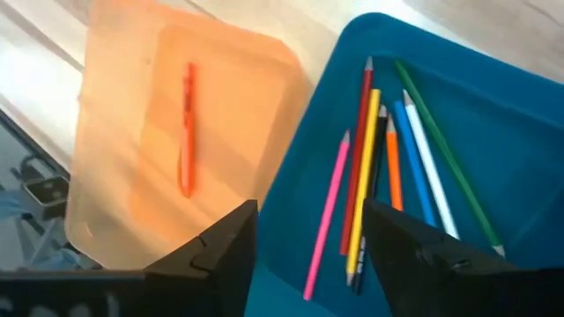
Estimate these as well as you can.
How far should the hand move laterally to line up with the orange pen located at (187, 142)? (in millimetres) Return JSON. Use signs: + is right. Answer: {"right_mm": -110}
Which way is the blue tray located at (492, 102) from the gripper, left or right? Return JSON. Answer: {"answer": "right"}
Forward distance along the tool axis, fingertips to the blue tray? (in millimetres) Return JSON. Answer: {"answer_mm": 111}
Moving forward 300 mm along where it's aimed, does the hand stay short of the orange pen located at (187, 142)? Return JSON. Answer: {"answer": false}
